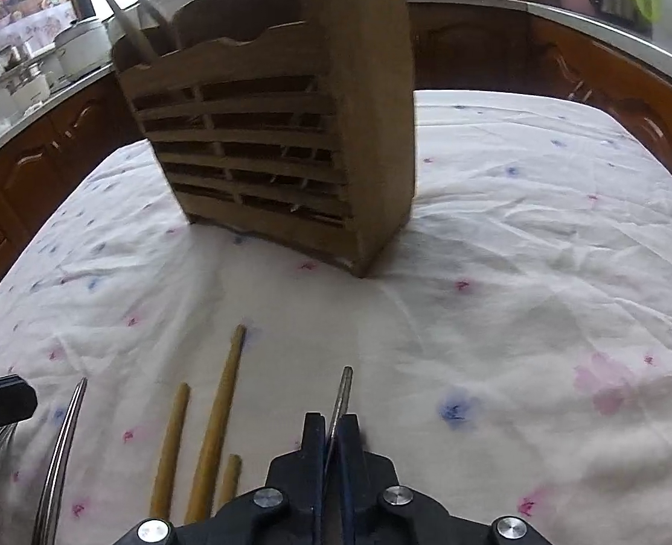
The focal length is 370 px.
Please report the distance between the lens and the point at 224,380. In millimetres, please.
133
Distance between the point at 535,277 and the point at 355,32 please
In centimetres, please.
12.1
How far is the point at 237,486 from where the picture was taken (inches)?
4.0
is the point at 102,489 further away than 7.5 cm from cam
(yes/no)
Yes
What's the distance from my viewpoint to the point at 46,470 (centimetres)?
11.0
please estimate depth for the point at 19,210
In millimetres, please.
751
